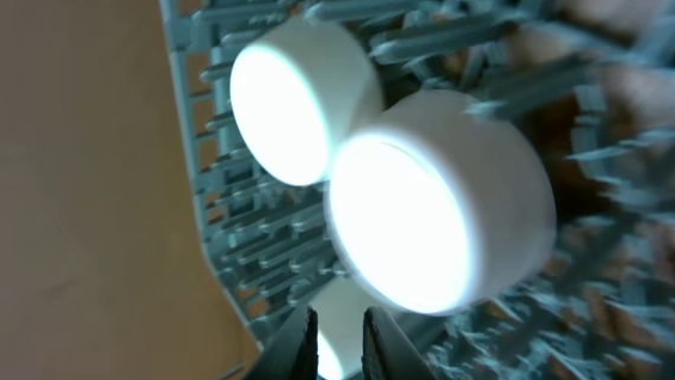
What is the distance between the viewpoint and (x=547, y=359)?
0.248 meters

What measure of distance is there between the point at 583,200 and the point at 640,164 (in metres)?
0.035

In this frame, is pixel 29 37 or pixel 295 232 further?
pixel 295 232

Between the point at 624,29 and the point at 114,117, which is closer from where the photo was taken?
the point at 624,29

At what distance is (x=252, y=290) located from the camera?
1.792 ft

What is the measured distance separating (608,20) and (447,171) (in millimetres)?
99

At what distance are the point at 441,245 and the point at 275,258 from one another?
343 mm

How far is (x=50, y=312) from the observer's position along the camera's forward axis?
1.975 feet

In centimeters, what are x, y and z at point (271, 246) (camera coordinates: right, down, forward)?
(-8.0, 6.9, 47.3)

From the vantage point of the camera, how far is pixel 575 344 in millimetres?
227

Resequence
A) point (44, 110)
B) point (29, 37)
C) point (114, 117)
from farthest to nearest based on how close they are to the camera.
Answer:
point (114, 117) → point (44, 110) → point (29, 37)

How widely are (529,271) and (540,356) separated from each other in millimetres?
107

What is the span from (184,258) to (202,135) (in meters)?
0.363

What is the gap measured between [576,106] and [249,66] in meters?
0.181

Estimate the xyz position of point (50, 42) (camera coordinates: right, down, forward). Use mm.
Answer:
(-278, -143, 370)

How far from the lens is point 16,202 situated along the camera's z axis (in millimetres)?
454

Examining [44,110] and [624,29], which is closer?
[624,29]

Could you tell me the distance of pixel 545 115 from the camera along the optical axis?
0.200m

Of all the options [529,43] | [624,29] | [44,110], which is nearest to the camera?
[624,29]

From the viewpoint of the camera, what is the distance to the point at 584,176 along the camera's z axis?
19.3 centimetres

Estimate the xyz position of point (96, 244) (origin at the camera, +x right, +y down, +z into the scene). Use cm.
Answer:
(-35.6, 8.0, 56.9)

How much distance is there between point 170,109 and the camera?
49.8 cm

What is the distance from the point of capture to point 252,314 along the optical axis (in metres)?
0.523
